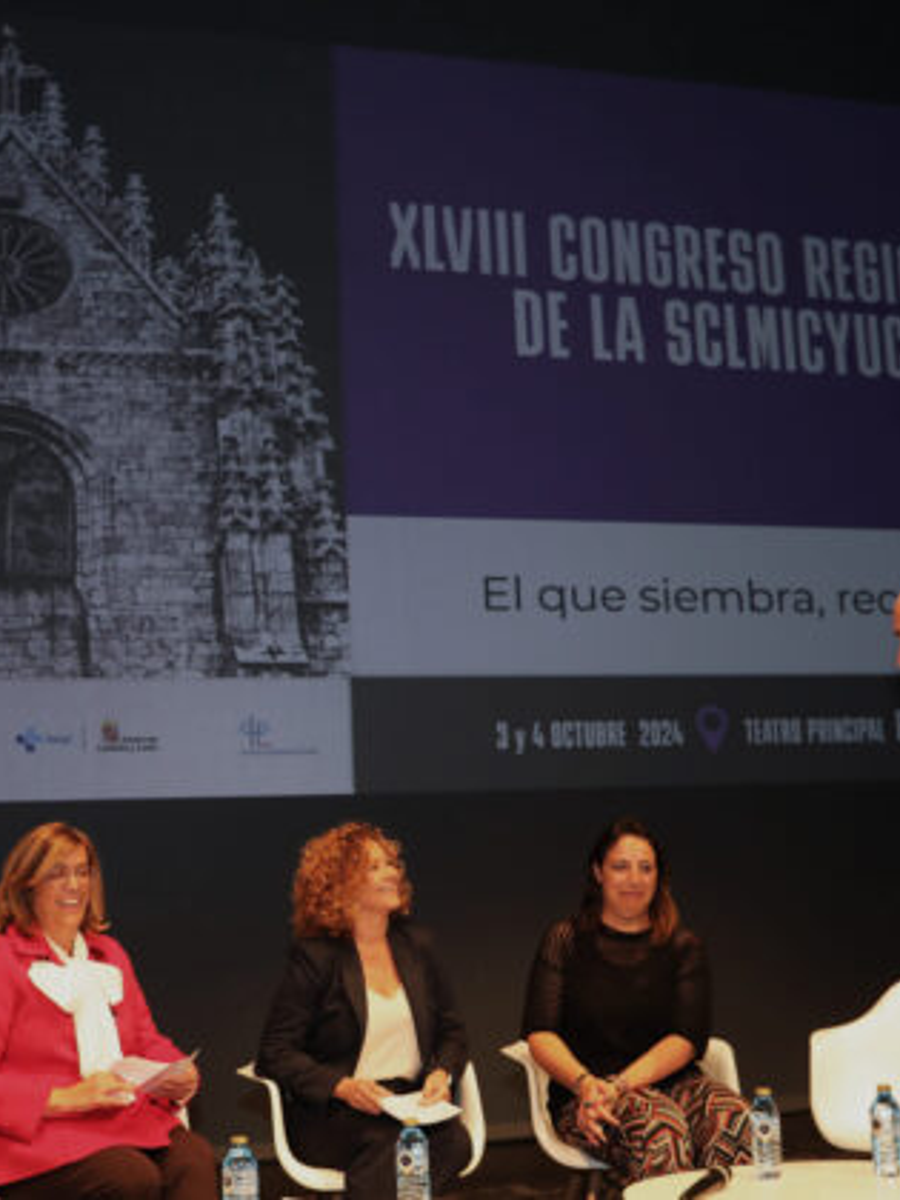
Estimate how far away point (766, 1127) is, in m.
3.072
